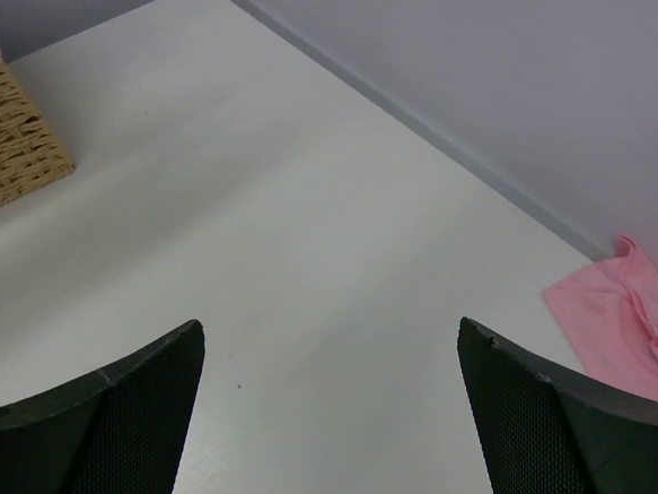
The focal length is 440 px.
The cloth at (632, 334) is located 39.6 centimeters from the end effector's fingertips.
